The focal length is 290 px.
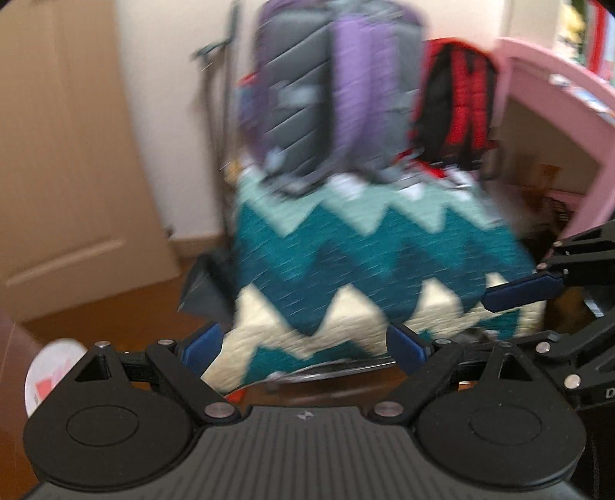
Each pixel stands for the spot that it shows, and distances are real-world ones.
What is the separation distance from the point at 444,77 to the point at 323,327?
617 mm

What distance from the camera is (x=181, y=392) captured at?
2.54 inches

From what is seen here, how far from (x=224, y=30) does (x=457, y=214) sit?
65.2 cm

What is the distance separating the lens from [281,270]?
1.438ft

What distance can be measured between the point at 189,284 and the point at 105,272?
0.28 m

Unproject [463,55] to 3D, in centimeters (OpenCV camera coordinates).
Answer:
(38.3, -48.5, 49.7)

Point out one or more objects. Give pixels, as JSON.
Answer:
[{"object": "pink desk", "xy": [569, 100]}]

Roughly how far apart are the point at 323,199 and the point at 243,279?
0.786 ft

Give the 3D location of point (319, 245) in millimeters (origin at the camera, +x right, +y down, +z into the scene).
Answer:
(24, -17, 478)

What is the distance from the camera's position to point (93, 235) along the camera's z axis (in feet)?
2.10

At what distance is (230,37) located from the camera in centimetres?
47.2

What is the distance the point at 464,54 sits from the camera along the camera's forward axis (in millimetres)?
495

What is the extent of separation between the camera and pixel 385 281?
434 mm

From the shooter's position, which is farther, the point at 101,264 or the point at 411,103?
the point at 101,264

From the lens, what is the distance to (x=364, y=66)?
0.38 m

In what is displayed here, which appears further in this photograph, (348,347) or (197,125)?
(197,125)

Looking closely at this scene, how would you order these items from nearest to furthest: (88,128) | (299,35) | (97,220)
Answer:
(299,35) → (88,128) → (97,220)

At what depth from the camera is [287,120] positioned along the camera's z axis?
0.48 meters
